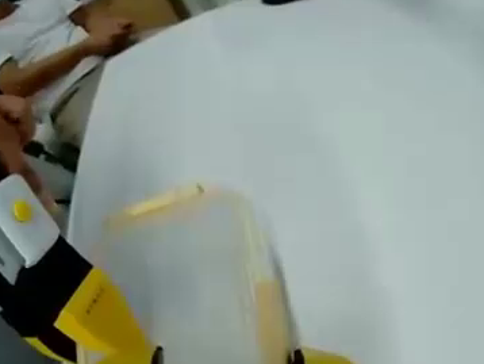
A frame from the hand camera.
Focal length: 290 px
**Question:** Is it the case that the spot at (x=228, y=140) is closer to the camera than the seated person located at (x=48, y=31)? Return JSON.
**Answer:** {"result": true}

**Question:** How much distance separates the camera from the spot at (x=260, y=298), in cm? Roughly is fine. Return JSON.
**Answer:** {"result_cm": 18}

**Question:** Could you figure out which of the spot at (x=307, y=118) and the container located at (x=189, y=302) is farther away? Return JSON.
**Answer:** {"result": "spot at (x=307, y=118)"}

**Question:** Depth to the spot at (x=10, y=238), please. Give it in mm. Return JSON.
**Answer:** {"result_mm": 73}

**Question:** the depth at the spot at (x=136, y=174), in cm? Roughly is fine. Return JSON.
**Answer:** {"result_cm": 28}

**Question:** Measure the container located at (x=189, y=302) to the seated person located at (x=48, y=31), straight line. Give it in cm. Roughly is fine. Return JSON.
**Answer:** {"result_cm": 96}

